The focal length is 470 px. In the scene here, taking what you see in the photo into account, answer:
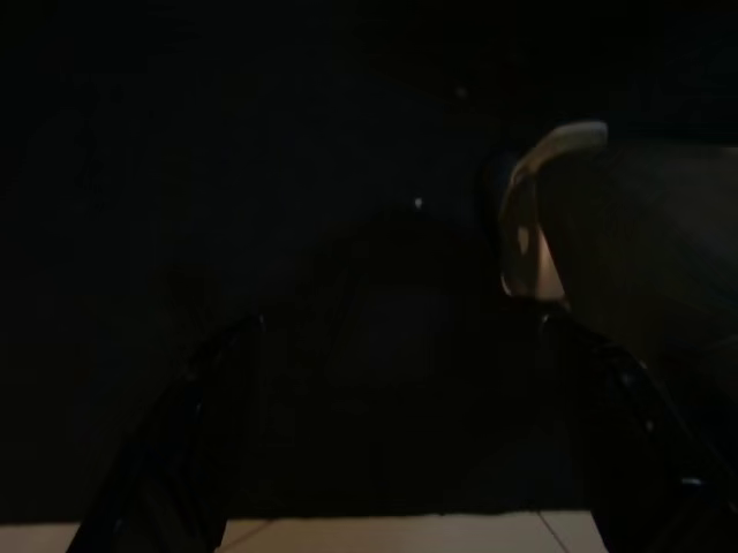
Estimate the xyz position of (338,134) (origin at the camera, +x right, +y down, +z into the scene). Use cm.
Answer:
(-3.8, -15.2, 51.3)

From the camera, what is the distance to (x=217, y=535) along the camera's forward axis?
0.078m

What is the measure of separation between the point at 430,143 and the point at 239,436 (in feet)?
1.518

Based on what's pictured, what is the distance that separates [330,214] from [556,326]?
444mm

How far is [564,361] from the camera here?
95mm

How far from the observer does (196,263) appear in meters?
0.536

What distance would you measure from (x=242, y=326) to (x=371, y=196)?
1.432 ft

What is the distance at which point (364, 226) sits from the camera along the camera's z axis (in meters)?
0.529

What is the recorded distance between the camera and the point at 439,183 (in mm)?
516

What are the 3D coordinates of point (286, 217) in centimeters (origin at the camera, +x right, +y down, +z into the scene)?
(-9.7, -6.3, 53.0)

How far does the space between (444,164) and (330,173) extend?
126 mm

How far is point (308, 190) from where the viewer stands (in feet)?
1.722

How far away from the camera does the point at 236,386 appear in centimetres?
9.0

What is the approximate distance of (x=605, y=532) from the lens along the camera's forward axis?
7.9 cm

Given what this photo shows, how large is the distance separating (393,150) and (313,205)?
0.108m

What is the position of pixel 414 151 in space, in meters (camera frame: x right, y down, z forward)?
(0.045, -0.133, 0.512)

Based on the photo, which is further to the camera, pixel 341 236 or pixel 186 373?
pixel 341 236

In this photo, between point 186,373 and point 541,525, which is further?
point 541,525

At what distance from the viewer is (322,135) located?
514 mm
